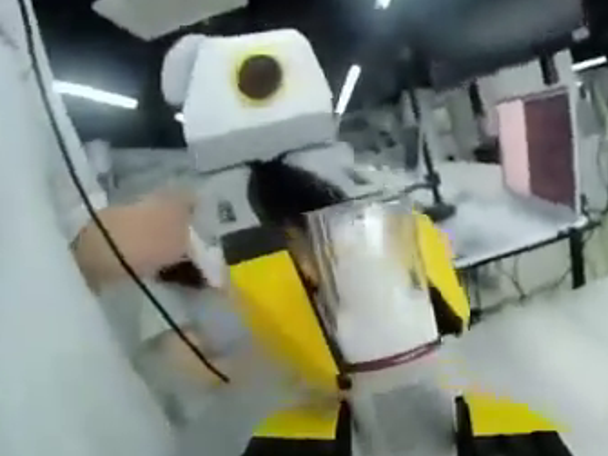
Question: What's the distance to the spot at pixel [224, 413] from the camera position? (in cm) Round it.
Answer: Estimated at 57cm.

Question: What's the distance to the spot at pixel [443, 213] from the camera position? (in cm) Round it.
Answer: Estimated at 85cm.

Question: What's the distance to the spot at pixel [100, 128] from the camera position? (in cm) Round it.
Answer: Estimated at 490cm.

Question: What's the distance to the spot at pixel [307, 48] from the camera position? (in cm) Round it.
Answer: Estimated at 18cm.

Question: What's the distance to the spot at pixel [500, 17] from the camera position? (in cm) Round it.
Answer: Estimated at 56cm.

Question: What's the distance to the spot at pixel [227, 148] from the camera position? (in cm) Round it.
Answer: Estimated at 18cm.

